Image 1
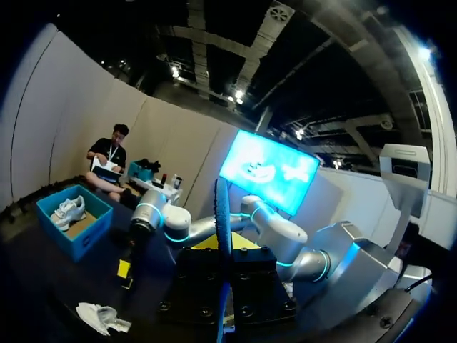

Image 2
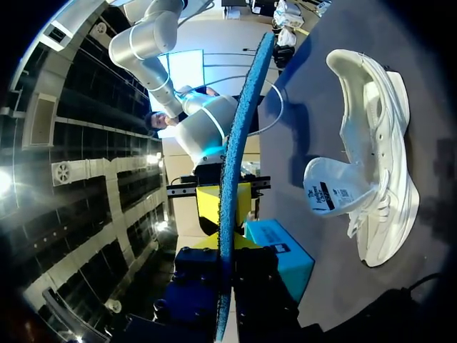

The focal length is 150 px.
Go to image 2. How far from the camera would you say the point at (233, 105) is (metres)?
0.34

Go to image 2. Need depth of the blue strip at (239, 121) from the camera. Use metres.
0.07

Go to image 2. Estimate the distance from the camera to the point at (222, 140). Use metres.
0.36

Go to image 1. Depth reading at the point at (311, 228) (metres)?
2.16

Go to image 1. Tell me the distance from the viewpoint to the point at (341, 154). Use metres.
5.49

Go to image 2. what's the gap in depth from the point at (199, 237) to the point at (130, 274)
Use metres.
0.85

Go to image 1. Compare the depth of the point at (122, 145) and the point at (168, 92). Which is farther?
point at (168, 92)

